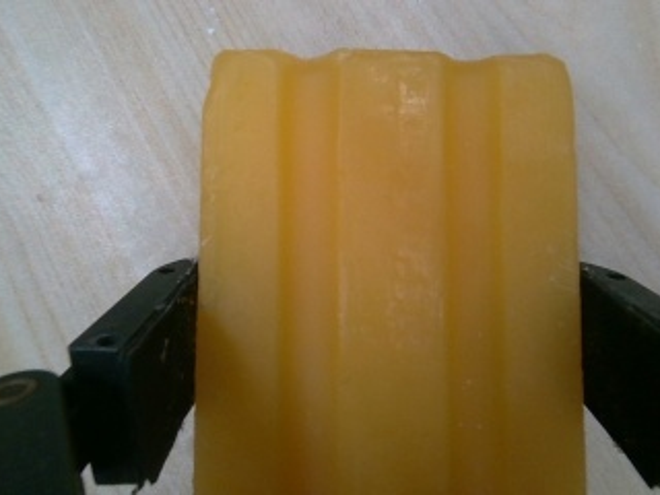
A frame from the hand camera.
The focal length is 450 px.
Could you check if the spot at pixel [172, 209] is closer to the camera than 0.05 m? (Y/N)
N

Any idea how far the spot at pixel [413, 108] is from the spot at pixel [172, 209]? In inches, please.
2.5 in

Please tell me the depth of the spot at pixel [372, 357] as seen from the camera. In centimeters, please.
6.9 cm

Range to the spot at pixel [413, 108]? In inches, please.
3.3 in

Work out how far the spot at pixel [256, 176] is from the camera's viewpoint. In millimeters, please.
73 mm

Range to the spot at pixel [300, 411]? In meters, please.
0.071 m

